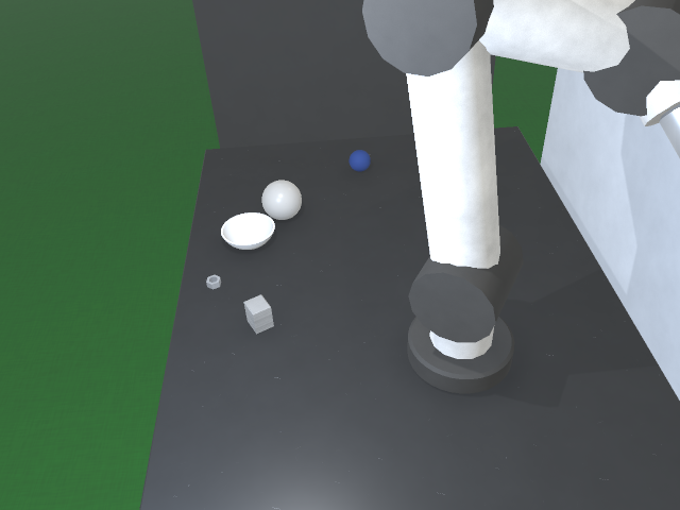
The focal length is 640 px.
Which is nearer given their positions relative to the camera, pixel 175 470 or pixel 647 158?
pixel 175 470

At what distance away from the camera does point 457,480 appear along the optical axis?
0.70m

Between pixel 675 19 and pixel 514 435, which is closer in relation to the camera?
pixel 675 19

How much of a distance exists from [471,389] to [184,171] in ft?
6.74

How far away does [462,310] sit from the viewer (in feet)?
2.33

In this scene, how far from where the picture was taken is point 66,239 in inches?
89.97

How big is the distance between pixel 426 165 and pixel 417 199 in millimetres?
473

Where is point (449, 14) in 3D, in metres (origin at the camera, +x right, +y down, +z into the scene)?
(0.089, -0.195, 0.517)

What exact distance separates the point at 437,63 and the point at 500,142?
0.74 meters

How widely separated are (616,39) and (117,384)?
5.160 ft

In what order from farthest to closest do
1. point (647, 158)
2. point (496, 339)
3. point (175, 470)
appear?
point (647, 158), point (496, 339), point (175, 470)

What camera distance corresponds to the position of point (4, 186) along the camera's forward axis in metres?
2.58

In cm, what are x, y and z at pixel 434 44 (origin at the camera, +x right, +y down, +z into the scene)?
(7.9, -17.8, 53.9)

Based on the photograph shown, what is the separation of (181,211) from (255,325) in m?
1.61

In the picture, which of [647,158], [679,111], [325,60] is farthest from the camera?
[325,60]

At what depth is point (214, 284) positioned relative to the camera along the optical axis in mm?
951

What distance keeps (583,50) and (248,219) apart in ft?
2.05

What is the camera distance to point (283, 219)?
1065mm

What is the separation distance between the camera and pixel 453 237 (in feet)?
2.21

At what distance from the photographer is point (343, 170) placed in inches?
47.05

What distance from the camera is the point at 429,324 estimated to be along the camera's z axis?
74.7 centimetres

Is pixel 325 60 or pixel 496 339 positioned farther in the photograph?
pixel 325 60

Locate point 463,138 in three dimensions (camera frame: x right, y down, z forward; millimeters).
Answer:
(118, -111, 606)
